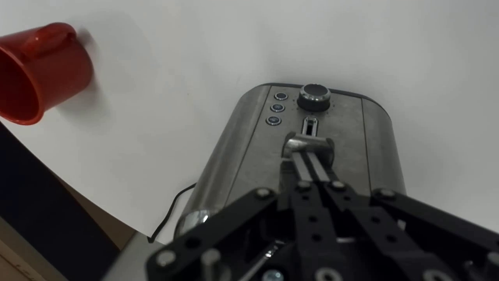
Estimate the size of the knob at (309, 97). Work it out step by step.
True size ≈ 2.5 cm
Edge pixels: (298, 97), (330, 98)
Apparent size = sqrt((330 - 298)^2 + (98 - 97)^2) = 32 px
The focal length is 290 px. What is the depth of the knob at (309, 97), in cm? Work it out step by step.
Distance = focal length * true size / apparent size = 290 * 2.5 / 32 = 22.7 cm
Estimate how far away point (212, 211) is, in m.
0.163
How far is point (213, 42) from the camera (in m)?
0.288
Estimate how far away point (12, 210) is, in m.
0.705
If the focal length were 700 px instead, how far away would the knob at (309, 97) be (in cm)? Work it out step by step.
Distance = focal length * true size / apparent size = 700 * 2.5 / 32 = 54.7 cm
